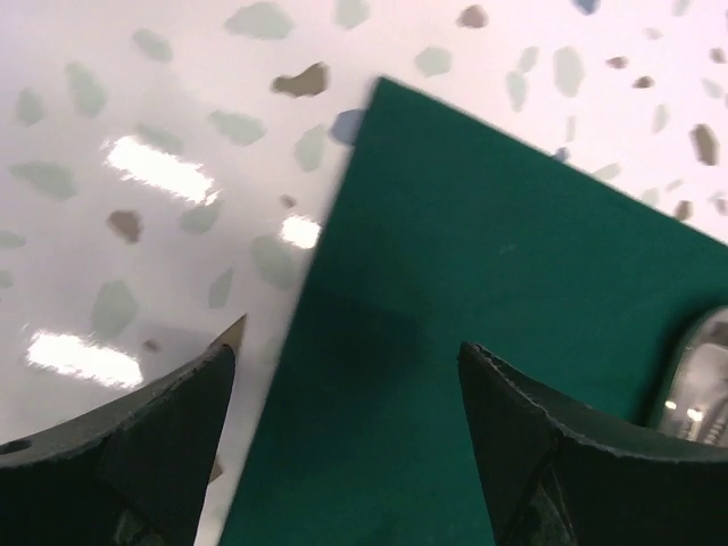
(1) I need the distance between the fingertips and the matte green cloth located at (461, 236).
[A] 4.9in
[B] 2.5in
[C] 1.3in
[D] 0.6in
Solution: [B]
